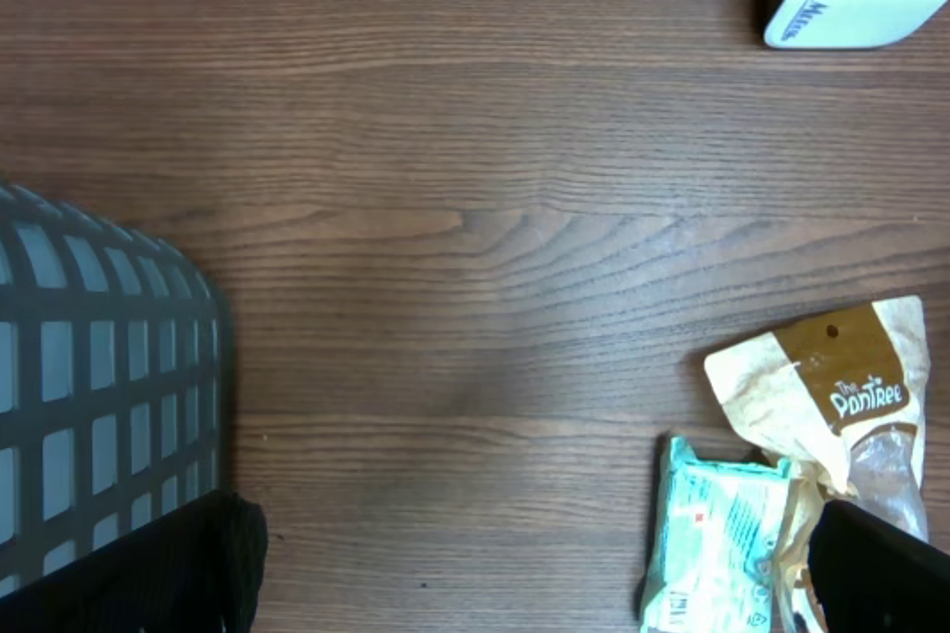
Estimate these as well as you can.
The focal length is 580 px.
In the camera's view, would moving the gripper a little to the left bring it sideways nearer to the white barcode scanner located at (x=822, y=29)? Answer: no
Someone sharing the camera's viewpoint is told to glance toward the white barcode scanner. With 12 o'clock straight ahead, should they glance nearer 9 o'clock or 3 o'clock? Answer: 3 o'clock
